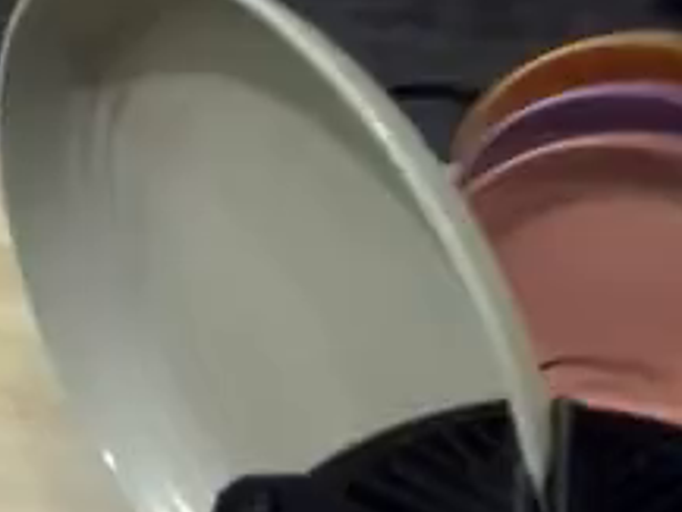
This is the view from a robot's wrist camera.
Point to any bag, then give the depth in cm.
can't see any bag
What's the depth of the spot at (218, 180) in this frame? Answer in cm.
24.1 centimetres
